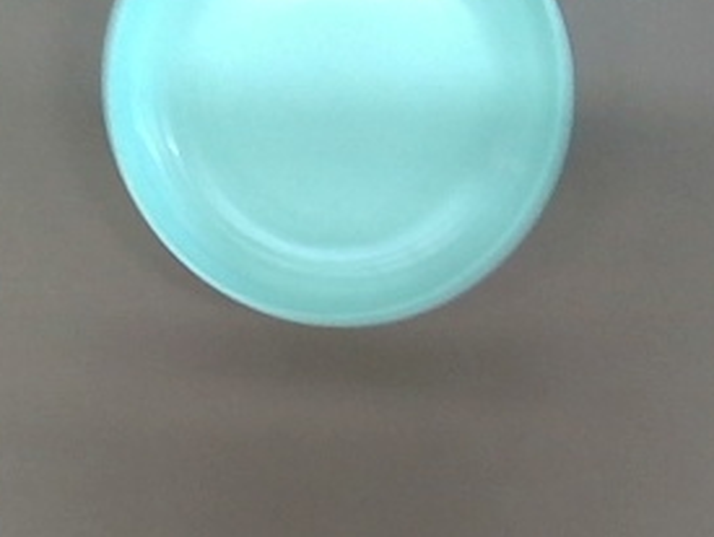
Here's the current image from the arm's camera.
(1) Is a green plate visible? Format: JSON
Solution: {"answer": true}
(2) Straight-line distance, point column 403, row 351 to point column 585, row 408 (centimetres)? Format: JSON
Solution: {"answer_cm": 9.6}
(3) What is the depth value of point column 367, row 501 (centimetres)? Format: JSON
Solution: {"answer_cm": 52.0}
